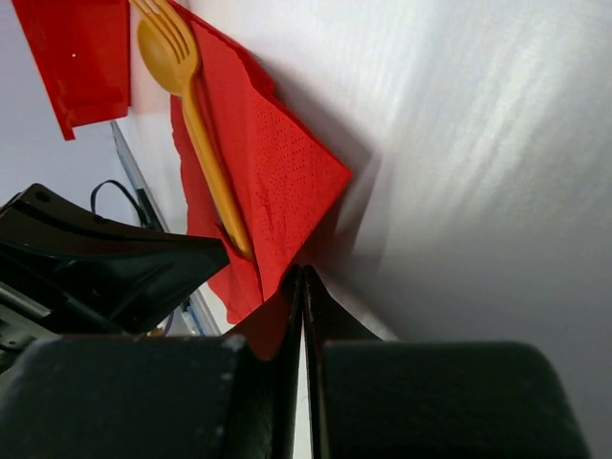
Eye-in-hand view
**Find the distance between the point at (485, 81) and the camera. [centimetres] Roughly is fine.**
7 centimetres.

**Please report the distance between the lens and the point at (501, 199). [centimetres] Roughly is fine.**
About 8 centimetres.

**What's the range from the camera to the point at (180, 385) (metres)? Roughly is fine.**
The depth is 0.03 metres.

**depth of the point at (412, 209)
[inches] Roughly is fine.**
About 4 inches.

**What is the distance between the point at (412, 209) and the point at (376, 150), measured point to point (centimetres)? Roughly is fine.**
Close to 2 centimetres.

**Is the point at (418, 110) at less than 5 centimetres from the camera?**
No

